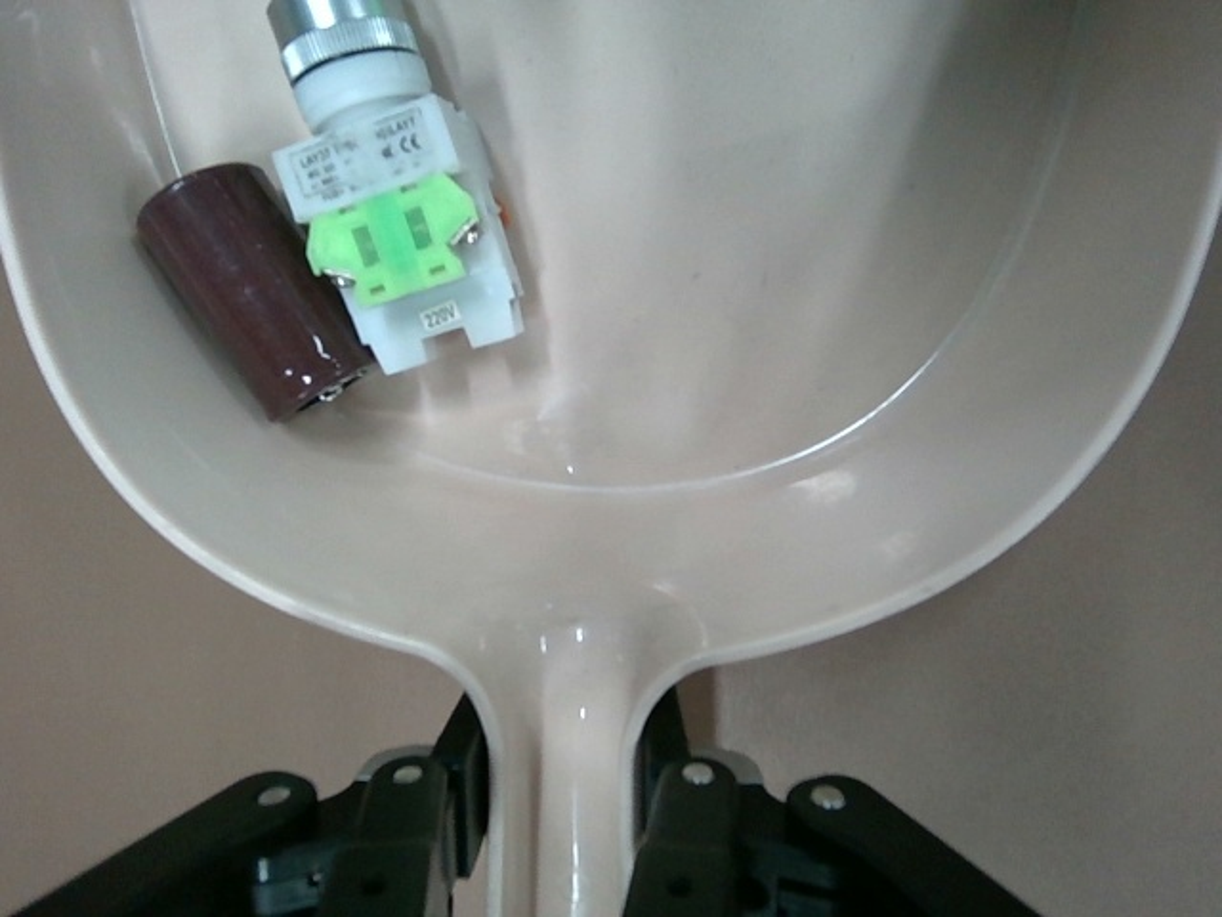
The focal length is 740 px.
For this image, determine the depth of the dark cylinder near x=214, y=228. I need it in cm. 15 centimeters
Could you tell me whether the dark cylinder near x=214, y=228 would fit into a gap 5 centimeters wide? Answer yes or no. Yes
